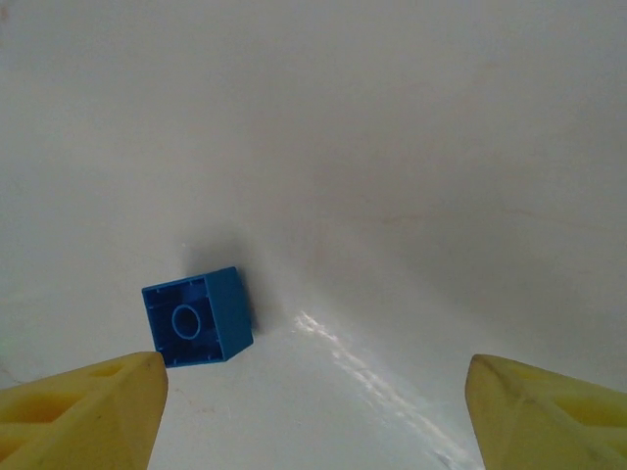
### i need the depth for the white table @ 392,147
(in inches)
5.1

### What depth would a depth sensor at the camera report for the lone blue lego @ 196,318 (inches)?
5.7

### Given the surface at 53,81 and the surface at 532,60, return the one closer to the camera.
surface at 532,60

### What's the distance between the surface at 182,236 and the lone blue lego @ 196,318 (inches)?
1.5

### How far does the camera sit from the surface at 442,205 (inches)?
4.9

